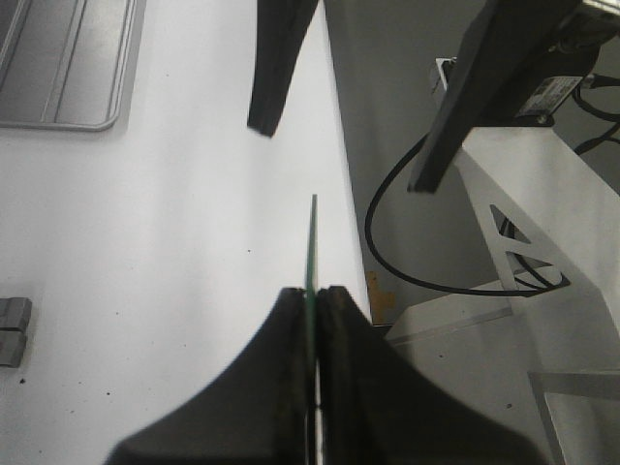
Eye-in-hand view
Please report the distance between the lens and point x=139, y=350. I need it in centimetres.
Around 29.2 centimetres.
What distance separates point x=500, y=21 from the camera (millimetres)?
It's about 139 millimetres away.
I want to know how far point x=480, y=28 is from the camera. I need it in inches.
I'd say 6.0 inches.
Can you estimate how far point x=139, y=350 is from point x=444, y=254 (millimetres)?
I get 1077 millimetres.
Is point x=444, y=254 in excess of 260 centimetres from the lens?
no
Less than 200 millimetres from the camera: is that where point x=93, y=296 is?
no
